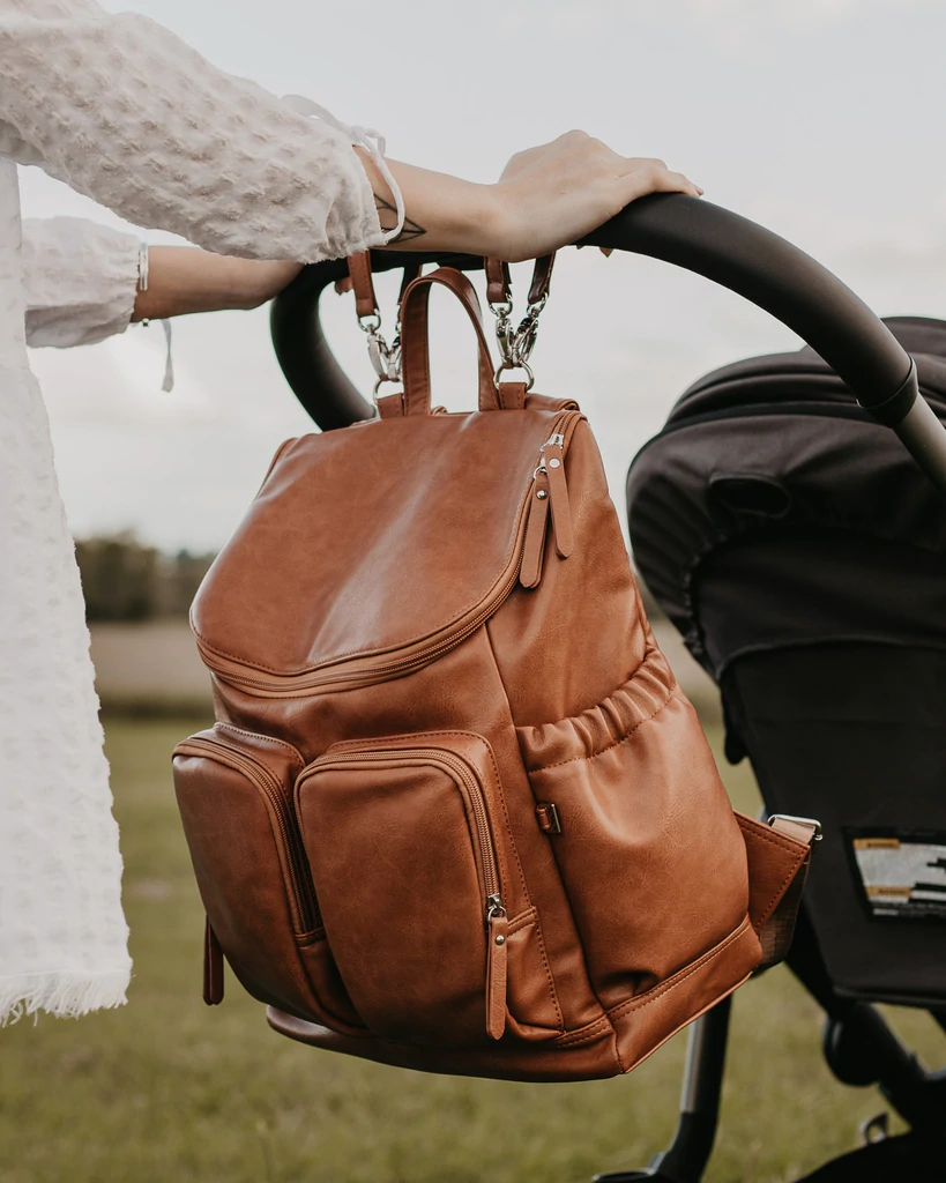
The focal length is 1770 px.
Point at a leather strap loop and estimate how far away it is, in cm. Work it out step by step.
Location: (421, 346)
Edge pixels: (430, 411), (434, 272)
Apparent size = sqrt((434 - 430)**2 + (411 - 272)**2) = 139 px
Actual size ~ 8.8 cm
Distance = focal length * actual size / apparent size = 1770 * 8.8 / 139 = 112.1 cm
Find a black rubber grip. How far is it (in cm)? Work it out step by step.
Location: (668, 242)
Edge pixels: (270, 322), (857, 298)
Apparent size = sqrt((857 - 270)**2 + (322 - 298)**2) = 587 px
Actual size ~ 33.1 cm
Distance = focal length * actual size / apparent size = 1770 * 33.1 / 587 = 99.8 cm
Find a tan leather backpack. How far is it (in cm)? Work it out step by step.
Location: (463, 751)
Edge pixels: (363, 273), (564, 1077)
Apparent size = sqrt((564 - 363)**2 + (1077 - 273)**2) = 829 px
Actual size ~ 46.8 cm
Distance = focal length * actual size / apparent size = 1770 * 46.8 / 829 = 99.9 cm
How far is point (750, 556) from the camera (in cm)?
127.9
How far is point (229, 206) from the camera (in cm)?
94.2
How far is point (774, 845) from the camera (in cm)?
106.0
